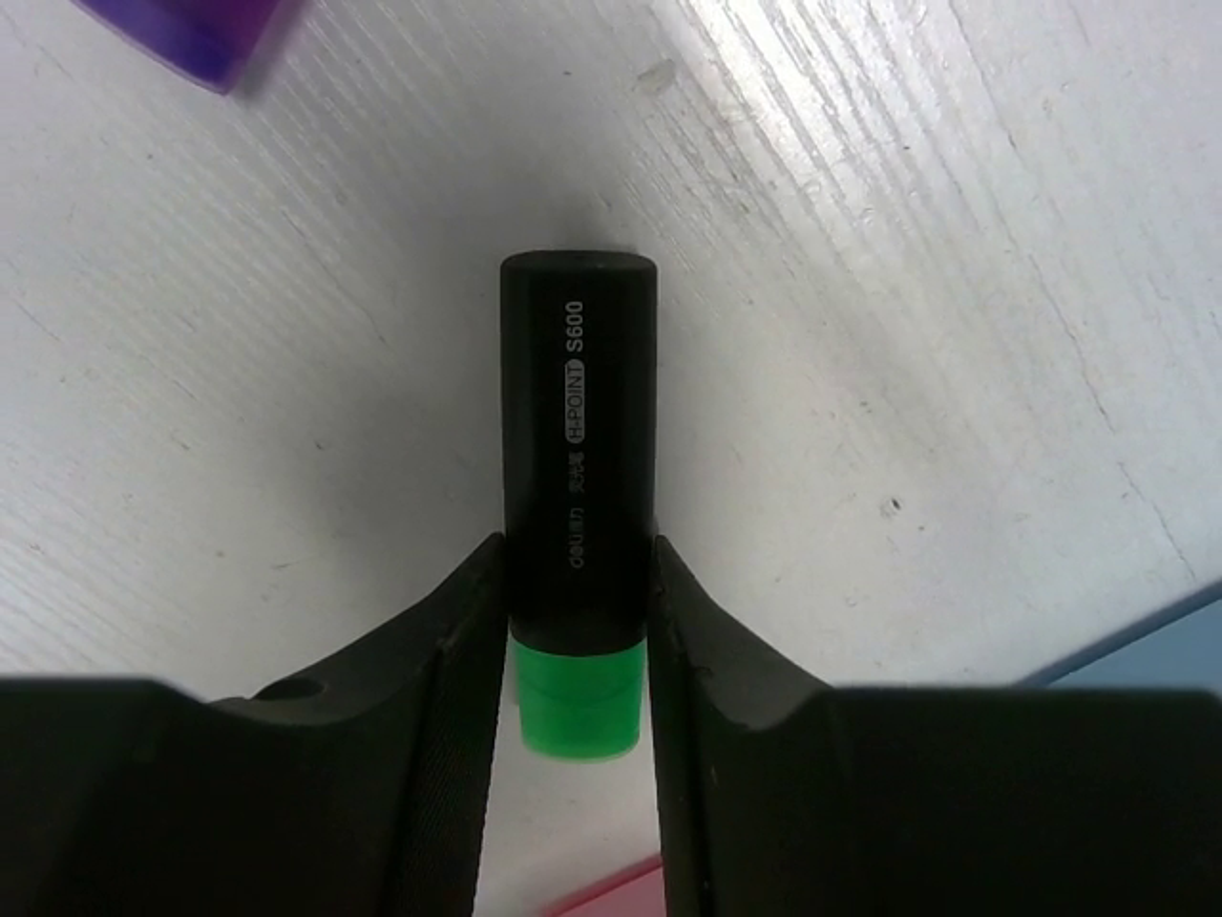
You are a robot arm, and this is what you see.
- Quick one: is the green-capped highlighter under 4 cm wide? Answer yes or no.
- yes
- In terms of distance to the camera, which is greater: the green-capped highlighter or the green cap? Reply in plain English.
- The green cap is farther.
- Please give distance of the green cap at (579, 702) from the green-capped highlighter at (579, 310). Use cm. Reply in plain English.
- My estimate is 7.2 cm.
